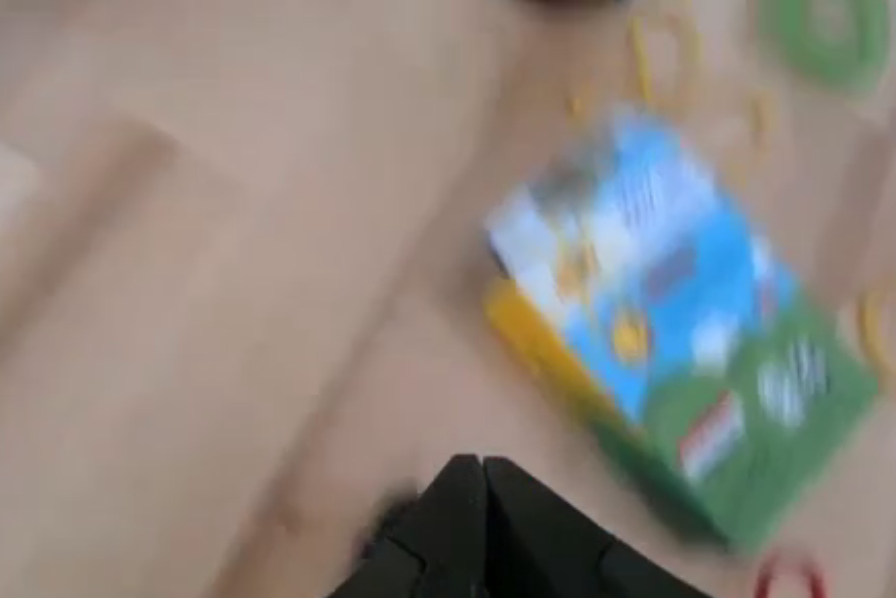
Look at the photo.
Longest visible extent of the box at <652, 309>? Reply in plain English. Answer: My estimate is 10.9 centimeters.
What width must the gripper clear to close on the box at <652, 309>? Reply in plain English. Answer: It's about 7.5 centimeters across.
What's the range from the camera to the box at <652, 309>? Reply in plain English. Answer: Close to 18.0 centimeters.
